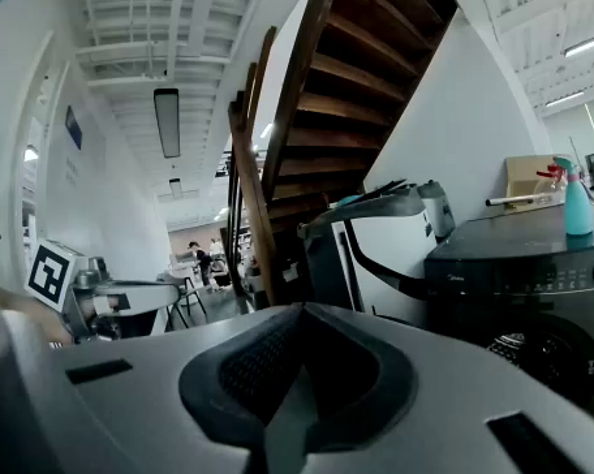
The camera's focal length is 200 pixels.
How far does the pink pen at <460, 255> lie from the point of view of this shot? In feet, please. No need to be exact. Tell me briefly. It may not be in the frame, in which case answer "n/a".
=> n/a
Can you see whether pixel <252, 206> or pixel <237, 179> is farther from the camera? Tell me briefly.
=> Depth comparison of pixel <252, 206> and pixel <237, 179>: the farther is pixel <237, 179>.
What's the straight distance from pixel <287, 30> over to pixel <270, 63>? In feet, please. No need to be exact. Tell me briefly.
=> In the real scene, pixel <287, 30> and pixel <270, 63> are separated by 1 foot, point to point.
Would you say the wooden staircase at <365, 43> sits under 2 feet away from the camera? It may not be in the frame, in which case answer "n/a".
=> no
